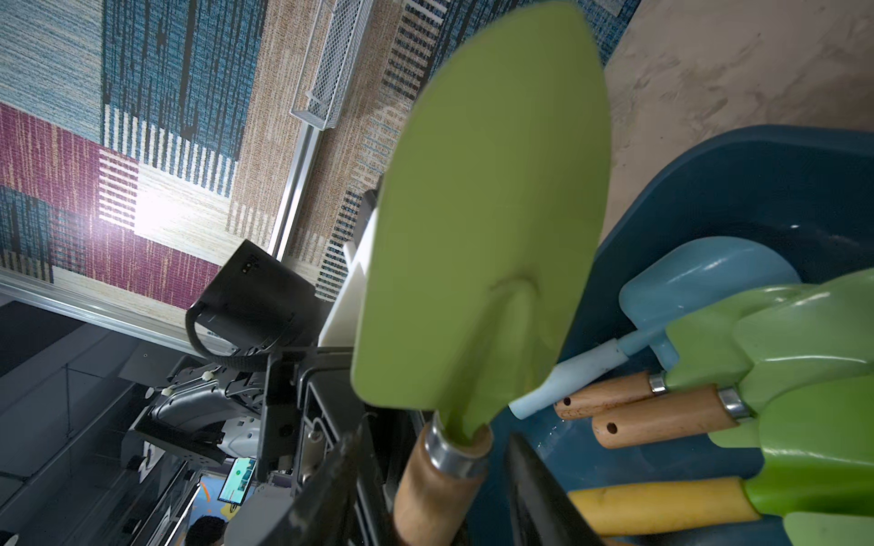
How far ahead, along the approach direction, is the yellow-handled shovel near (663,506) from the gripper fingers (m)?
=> Approximately 0.04 metres
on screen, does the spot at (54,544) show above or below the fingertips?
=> Below
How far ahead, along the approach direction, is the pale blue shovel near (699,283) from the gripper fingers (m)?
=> Approximately 0.11 metres
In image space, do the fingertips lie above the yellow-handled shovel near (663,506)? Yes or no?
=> Yes
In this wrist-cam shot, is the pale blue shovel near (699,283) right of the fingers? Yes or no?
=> Yes
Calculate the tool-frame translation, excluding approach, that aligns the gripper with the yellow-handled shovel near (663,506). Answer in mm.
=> Right 132 millimetres and down 104 millimetres
